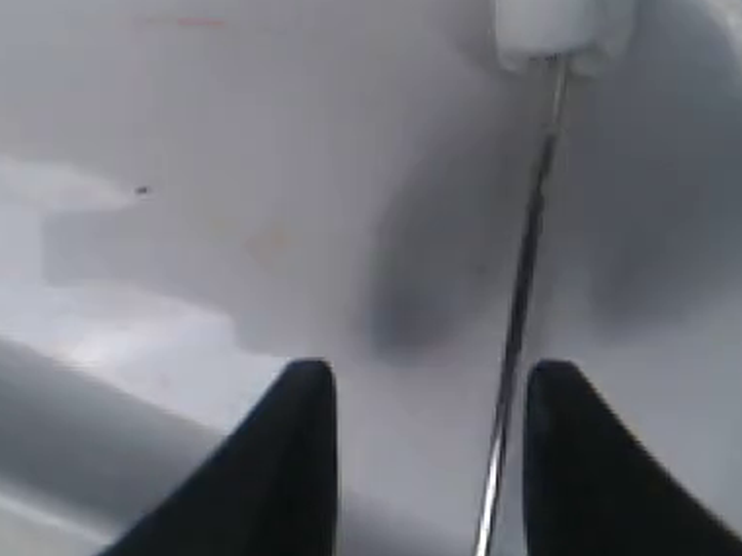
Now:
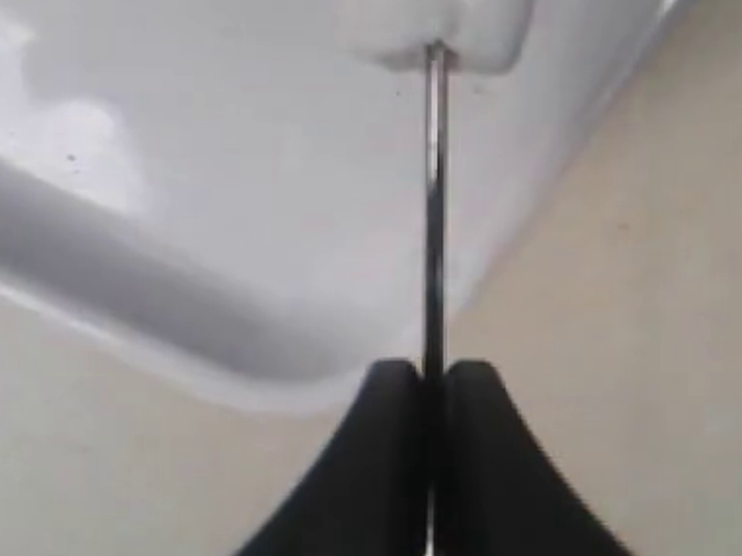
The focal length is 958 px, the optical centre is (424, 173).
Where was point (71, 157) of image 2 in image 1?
hidden
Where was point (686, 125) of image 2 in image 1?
out of view
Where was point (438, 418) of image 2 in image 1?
on the gripper
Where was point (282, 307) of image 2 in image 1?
out of view
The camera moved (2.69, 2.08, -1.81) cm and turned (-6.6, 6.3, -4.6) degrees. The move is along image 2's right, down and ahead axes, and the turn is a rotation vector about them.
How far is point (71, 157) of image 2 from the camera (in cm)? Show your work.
In image 1: hidden, so can't triangulate
Depth by eye ≈ 16.7 cm
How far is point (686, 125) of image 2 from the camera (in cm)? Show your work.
In image 1: out of view, so can't triangulate
Depth by eye ≈ 18.6 cm
